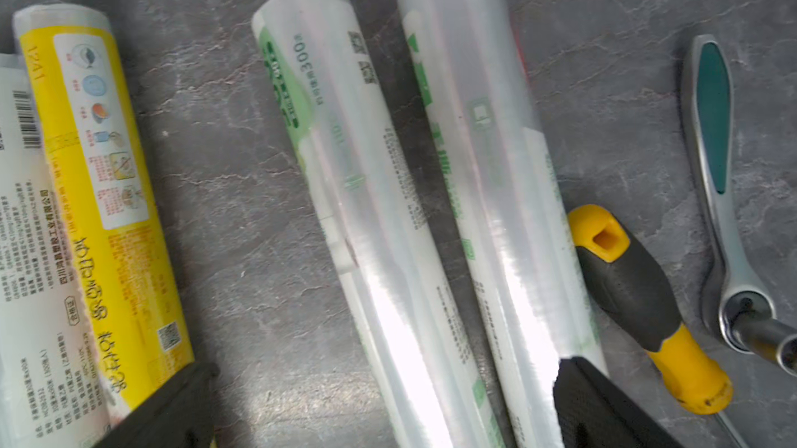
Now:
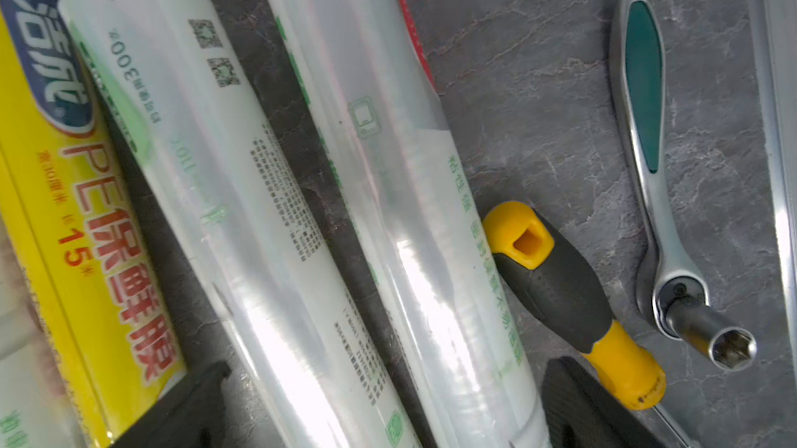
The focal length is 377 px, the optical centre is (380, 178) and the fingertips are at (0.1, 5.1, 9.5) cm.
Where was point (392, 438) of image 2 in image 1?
[477, 398]
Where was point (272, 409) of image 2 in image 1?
[377, 353]
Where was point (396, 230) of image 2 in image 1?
[493, 210]
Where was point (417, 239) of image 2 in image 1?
[511, 220]
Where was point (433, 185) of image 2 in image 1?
[530, 176]
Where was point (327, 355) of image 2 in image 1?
[430, 312]
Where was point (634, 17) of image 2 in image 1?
[705, 57]
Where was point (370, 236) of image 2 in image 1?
[472, 213]
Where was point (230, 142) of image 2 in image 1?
[369, 127]
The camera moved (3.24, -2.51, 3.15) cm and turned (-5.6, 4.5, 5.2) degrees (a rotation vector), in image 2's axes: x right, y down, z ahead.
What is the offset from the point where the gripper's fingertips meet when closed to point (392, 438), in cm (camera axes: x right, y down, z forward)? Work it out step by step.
Match in image 1: (477, 398)
Lens distortion: small
Without the rotation = (477, 398) rotated by (5.6, -4.5, -5.2) degrees = (459, 340)
Parallax in y = 340 − 438 = -98 px
Pixels from centre = 340 − 178 = 162 px
Depth = (focal length × move down − pixels from centre × move ahead) ÷ parallax = (377 × (-2.51) − 162 × 3.15) ÷ (-98) = (-946.27 − 510.3) ÷ (-98) = -1456.57 ÷ (-98) = 14.9 cm
Right of the camera ≈ 0.5 cm
Down from the camera ≈ 9.6 cm
From the fingertips = (right, down, depth) − fingertips = (0.5, 9.6, 14.9) − (0.1, 5.1, 9.5) = (0.4, 4.5, 5.4) cm
Between the fingers? no
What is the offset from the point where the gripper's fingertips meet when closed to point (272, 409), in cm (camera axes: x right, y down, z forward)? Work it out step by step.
Match in image 1: (377, 353)
Lens distortion: small
Without the rotation = (377, 353) rotated by (5.6, -4.5, -5.2) degrees = (362, 311)
Parallax in y = 311 − 409 = -98 px
Pixels from centre = 311 − 178 = 133 px
Depth = (focal length × move down − pixels from centre × move ahead) ÷ parallax = (377 × (-2.51) − 133 × 3.15) ÷ (-98) = (-946.27 − 418.95) ÷ (-98) = -1365.22 ÷ (-98) = 13.9 cm
Right of the camera ≈ -4.0 cm
Down from the camera ≈ 8.0 cm
From the fingertips = (right, down, depth) − fingertips = (-4.0, 8.0, 13.9) − (0.1, 5.1, 9.5) = (-4.1, 2.9, 4.4) cm
Between the fingers? no
